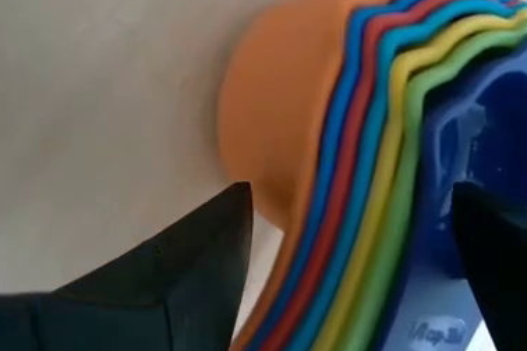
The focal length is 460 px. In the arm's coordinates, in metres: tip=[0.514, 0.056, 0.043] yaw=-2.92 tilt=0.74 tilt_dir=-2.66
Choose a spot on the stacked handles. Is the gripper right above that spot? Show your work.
Stacked handles: at (432, 300)
Going straight down, the gripper lands at: (358, 197)
Gap right in the picture ≈ 0.002 m
Gap up in the picture ≈ -0.018 m
Picture right, in the arm's axes = (cos(yaw), sin(yaw)) = (cos(-2.92), sin(-2.92)) = (-0.976, -0.220)
Picture up, in the arm's axes = (-sin(yaw), cos(yaw)) = (0.220, -0.976)
Move = gap right * picture right + gap up * picture up = 0.002 * (-0.976, -0.220) + (-0.018) * (0.220, -0.976) = (-0.006, 0.017) m
New position = tip + move = (0.514, 0.056) + (-0.006, 0.017) = (0.508, 0.073) m
Distance to move = sqrt((-0.006)^2 + 0.017^2) = 0.018 m
Lined up (within 0.02 m)? 0.018 < 0.02, so yes
